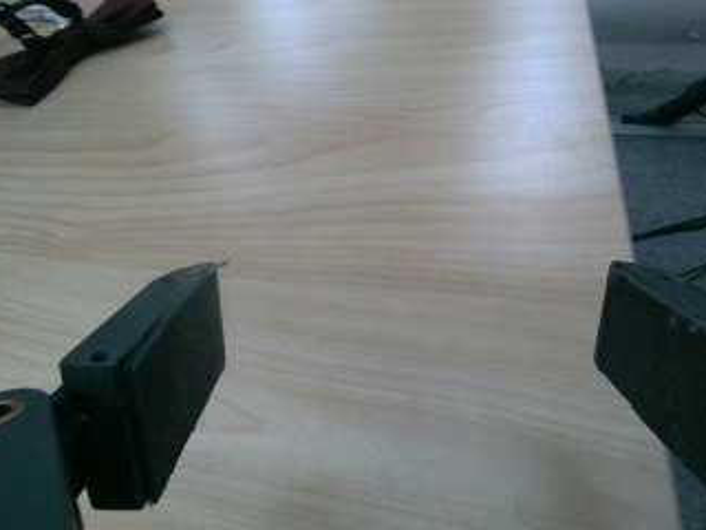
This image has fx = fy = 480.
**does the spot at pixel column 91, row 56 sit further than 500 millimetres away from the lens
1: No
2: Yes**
1

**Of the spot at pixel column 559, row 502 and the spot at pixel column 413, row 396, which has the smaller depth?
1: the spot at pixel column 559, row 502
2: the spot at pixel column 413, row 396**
1

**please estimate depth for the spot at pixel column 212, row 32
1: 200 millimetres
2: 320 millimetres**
2

